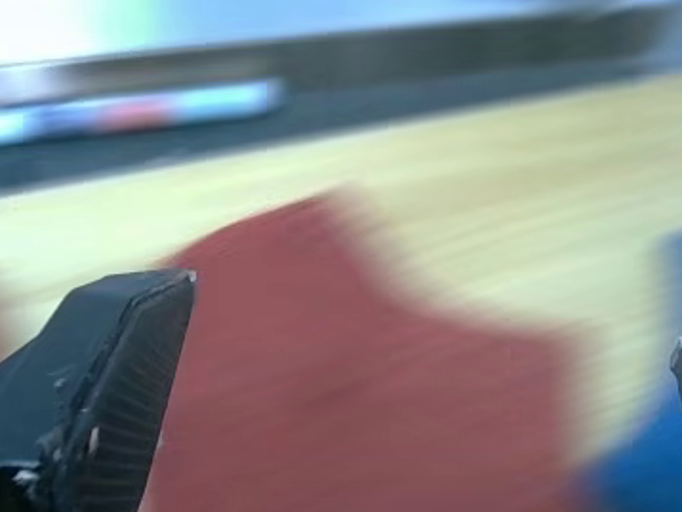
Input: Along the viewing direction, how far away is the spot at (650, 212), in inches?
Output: 8.5 inches
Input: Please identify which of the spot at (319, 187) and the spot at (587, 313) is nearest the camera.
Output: the spot at (587, 313)
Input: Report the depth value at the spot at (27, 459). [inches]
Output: 2.4 inches
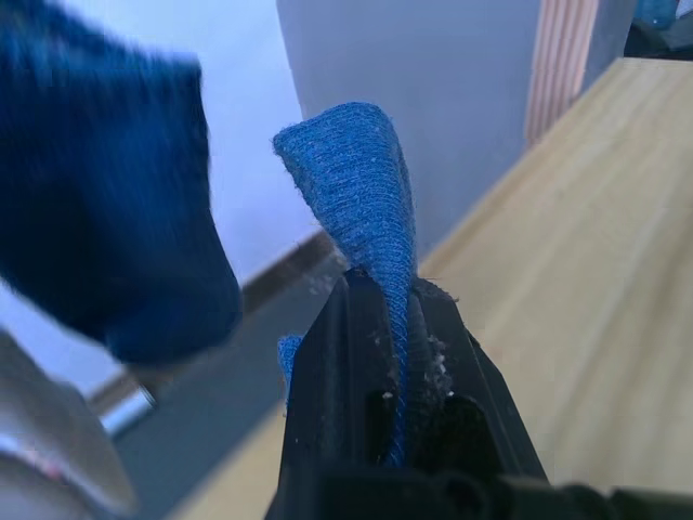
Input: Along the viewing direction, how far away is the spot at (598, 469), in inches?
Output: 6.6 inches
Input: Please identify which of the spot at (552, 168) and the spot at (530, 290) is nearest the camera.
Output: the spot at (530, 290)
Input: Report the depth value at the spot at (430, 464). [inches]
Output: 2.5 inches
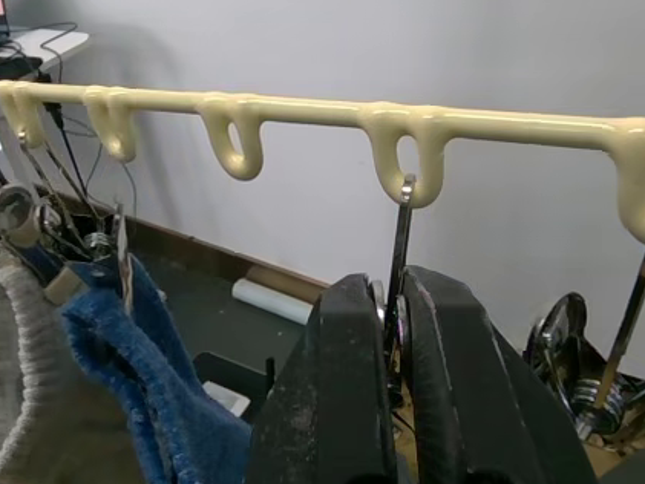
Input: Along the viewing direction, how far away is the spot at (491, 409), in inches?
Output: 2.6 inches
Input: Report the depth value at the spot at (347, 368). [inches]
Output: 2.8 inches
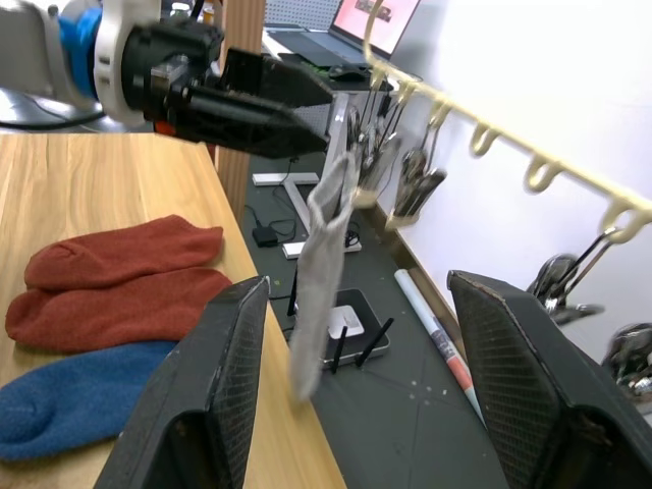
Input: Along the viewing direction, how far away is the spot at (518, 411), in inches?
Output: 2.7 inches
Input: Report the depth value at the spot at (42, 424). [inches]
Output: 10.9 inches
